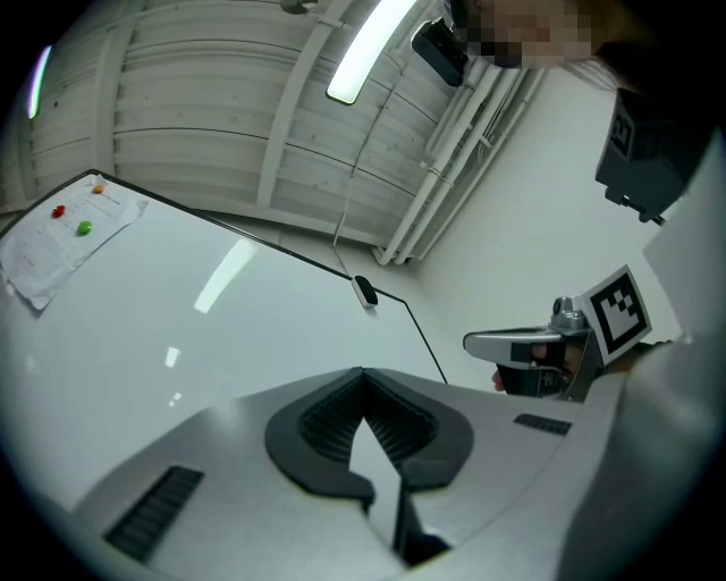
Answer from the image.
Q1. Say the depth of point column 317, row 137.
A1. 1.093 m

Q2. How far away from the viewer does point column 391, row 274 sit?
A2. 1.792 m

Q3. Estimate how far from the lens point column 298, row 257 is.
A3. 0.479 m

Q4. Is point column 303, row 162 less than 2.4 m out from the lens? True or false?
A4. true

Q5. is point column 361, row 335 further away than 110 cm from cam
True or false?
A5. false

